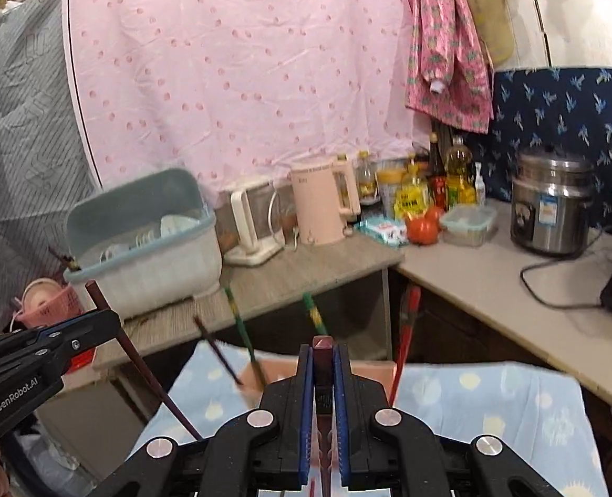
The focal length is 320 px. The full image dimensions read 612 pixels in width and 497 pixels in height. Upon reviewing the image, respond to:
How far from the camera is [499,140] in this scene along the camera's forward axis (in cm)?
102.3

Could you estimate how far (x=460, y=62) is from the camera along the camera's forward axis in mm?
908

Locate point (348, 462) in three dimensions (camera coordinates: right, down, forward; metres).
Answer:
(0.009, 0.048, 0.061)

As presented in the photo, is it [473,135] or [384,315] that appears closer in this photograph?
[384,315]

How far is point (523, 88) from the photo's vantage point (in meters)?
0.815

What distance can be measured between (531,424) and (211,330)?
0.622m

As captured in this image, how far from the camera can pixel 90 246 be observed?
79.2cm

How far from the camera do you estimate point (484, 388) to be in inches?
16.00

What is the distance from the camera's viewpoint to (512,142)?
37.97 inches

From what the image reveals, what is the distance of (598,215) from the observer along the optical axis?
73.7 centimetres

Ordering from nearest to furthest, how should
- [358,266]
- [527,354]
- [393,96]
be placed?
[527,354] → [358,266] → [393,96]

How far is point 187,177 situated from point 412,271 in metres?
0.621

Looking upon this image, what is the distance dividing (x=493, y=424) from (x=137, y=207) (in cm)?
95.7

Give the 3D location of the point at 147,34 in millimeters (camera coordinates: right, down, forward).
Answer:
(-463, -628, 712)

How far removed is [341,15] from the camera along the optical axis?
0.939 metres

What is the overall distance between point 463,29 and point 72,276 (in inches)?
54.38

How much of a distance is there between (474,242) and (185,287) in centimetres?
76.7

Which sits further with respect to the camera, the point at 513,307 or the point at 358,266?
the point at 358,266

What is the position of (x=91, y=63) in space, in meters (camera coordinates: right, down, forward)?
(-0.631, -0.554, 0.682)

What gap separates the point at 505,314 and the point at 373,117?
86.0cm

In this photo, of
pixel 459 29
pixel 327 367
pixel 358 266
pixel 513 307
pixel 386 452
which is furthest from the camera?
pixel 459 29

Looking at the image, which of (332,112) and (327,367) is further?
(332,112)

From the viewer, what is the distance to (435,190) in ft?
3.581
